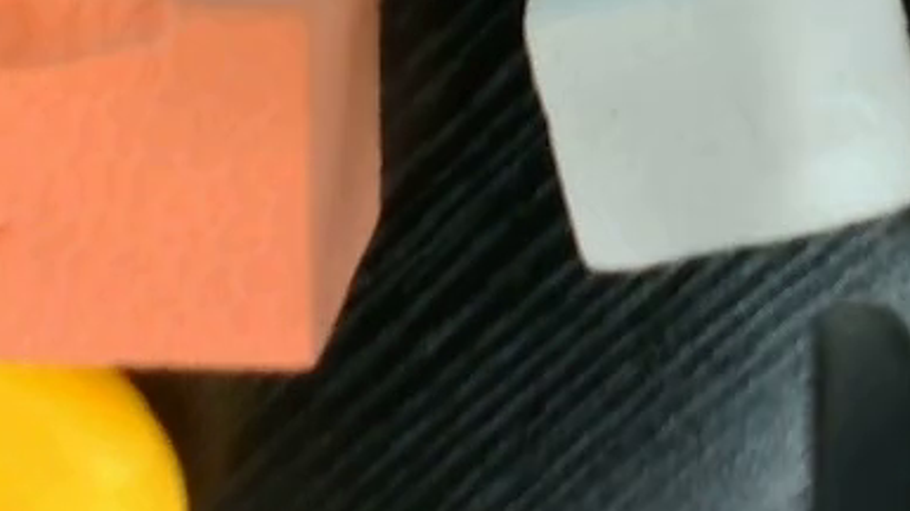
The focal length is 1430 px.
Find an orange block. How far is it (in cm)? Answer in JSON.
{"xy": [140, 93], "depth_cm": 12.8}
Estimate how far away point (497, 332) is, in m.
0.176
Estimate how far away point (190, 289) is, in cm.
13.2
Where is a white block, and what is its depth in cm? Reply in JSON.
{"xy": [724, 67], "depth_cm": 13.7}
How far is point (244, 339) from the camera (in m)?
0.133
